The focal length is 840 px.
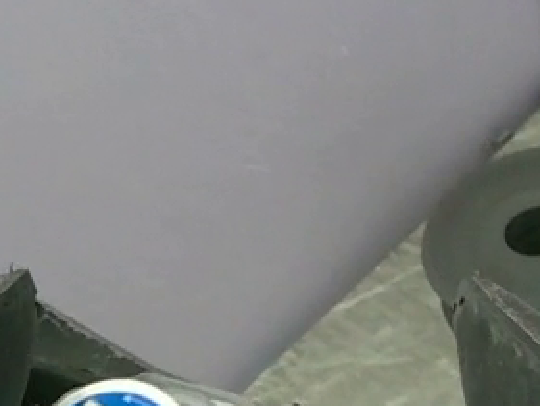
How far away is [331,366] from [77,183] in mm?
291

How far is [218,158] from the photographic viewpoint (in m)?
0.715

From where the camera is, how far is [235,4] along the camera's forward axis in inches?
26.47

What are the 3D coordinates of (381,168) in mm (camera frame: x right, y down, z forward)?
(110, -35, 827)

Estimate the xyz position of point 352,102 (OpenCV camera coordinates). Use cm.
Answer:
(7.7, -9.3, 77.7)

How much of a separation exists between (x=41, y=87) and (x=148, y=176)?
0.119m

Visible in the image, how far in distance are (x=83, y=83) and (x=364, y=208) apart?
0.327 metres

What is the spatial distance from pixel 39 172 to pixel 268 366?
0.326m

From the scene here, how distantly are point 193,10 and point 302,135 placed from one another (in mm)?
165

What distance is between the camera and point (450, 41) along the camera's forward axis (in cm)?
82.0

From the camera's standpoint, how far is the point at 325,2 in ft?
2.366

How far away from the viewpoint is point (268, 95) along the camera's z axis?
72.0cm

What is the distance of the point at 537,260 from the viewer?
26.52 inches

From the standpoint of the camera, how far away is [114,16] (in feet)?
2.033

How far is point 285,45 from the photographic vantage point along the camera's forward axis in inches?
28.10

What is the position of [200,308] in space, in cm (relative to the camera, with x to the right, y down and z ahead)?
(-6.3, 9.6, 76.2)

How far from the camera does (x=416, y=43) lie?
79.5 cm
